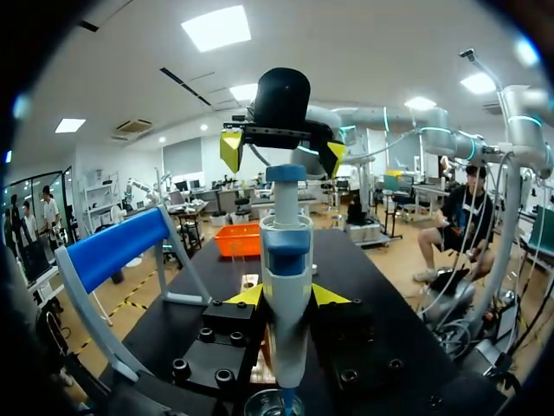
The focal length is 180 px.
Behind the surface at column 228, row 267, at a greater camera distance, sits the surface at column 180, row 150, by 14.5 ft.
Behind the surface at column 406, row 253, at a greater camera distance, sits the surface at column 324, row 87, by 2.4 ft.
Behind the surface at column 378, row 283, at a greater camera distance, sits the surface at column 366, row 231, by 6.0 ft.
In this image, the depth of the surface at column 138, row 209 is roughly 8.5 ft.
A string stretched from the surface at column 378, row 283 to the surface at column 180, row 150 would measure 20.9 ft.
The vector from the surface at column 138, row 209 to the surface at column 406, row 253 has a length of 14.4 ft.
